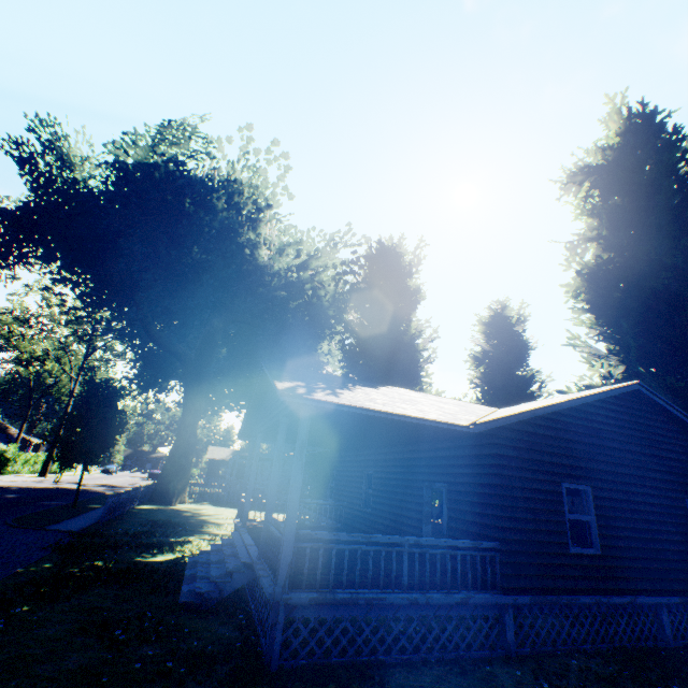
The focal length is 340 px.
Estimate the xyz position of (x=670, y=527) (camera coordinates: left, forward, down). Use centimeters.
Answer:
(-934, 984, 524)

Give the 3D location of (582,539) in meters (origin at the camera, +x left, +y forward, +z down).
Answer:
(-10.87, 15.70, 8.91)

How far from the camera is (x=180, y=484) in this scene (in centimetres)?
2756

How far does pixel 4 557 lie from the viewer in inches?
389

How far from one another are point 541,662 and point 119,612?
346 inches

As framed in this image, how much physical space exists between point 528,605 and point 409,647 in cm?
308

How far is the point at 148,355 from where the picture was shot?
33.9 m

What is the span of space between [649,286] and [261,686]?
19.2m

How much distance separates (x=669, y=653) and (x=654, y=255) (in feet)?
49.1

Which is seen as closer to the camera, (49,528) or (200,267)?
(49,528)

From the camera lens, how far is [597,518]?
355 inches

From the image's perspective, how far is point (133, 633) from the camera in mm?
6422

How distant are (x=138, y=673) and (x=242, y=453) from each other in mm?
63609

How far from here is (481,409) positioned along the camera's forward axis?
1307 cm

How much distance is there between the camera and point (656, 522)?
970cm

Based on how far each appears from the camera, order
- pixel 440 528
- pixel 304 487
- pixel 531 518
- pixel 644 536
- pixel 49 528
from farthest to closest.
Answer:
pixel 304 487, pixel 440 528, pixel 49 528, pixel 644 536, pixel 531 518

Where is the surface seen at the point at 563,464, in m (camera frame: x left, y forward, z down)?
(-5.88, 9.20, 3.24)

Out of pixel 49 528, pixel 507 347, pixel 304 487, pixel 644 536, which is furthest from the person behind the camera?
pixel 507 347

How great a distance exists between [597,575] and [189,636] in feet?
30.7

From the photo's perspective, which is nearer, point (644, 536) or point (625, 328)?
point (644, 536)

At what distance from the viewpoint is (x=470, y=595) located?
285 inches

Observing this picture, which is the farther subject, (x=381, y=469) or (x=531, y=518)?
(x=381, y=469)

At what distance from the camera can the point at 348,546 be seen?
6.75 m
